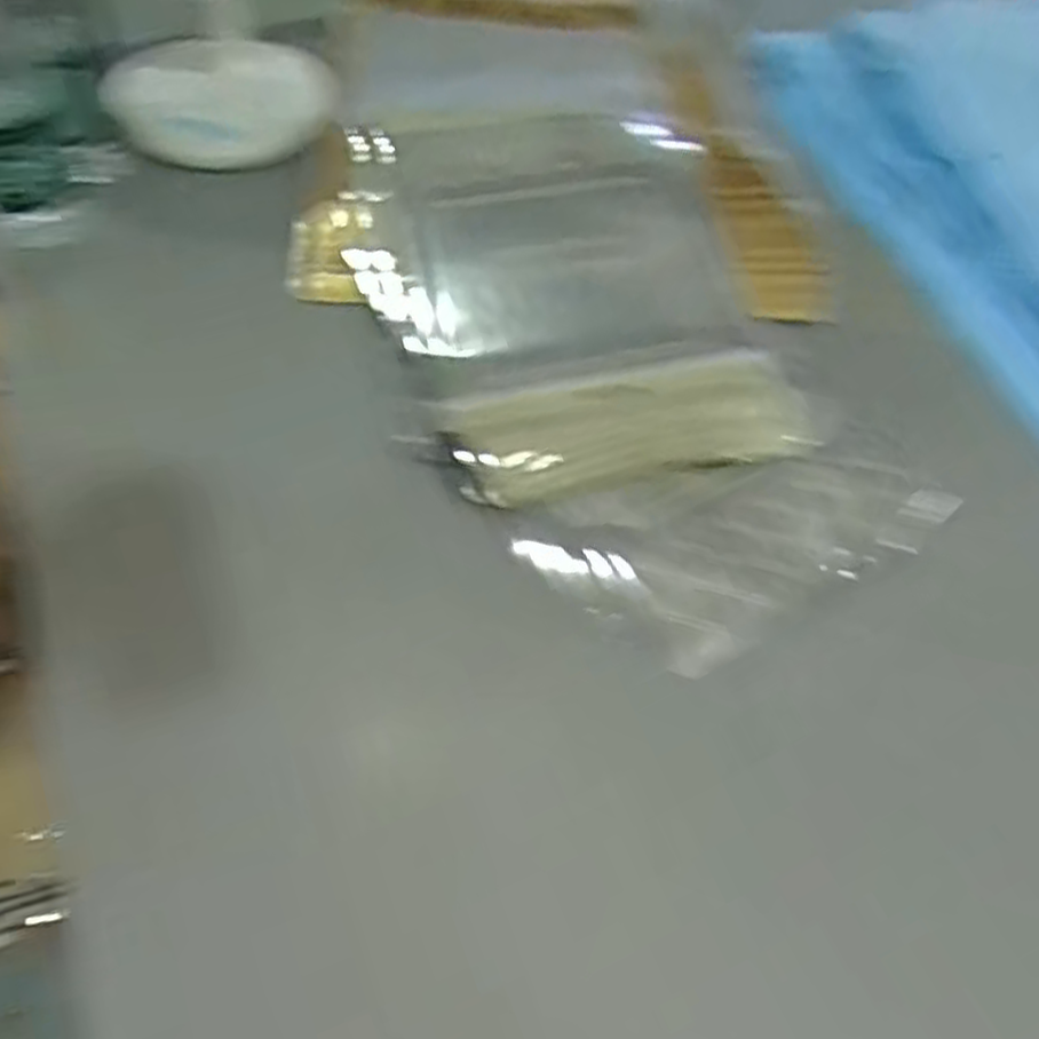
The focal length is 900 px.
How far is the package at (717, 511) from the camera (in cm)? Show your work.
Edge pixels: (408, 439), (959, 503)
Real span: about 28.1 cm
Apparent span = sqrt((959 - 408)^2 + (503 - 439)^2) = 555 px
Distance from the camera = focal length * real span / apparent span = 900 * 28.1 / 555 = 45.6 cm
